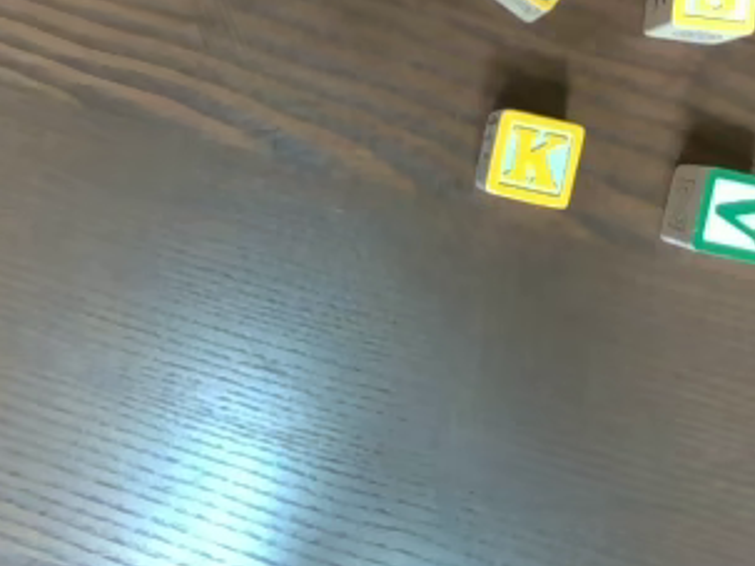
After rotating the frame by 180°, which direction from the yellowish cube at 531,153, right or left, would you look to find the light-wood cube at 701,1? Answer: left
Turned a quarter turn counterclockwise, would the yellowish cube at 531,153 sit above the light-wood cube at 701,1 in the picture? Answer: no
